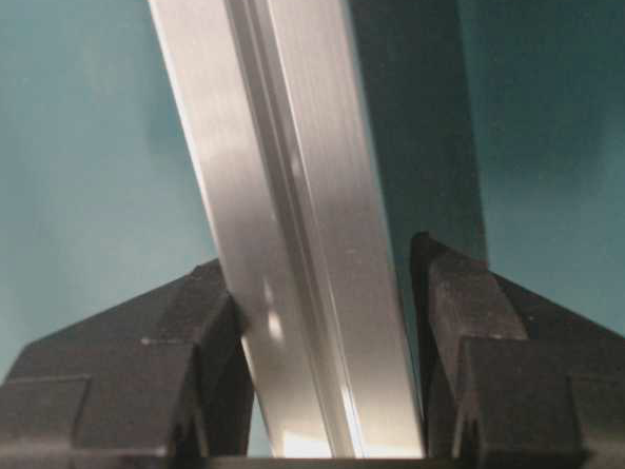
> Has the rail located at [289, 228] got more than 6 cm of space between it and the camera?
Yes
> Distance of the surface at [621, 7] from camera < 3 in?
No
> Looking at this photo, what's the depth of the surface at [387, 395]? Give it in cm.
About 12.1 cm from the camera.
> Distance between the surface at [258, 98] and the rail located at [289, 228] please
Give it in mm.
My estimate is 21 mm.
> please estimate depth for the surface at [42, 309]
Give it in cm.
Around 19.5 cm.
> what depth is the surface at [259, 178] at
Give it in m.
Close to 0.109 m.
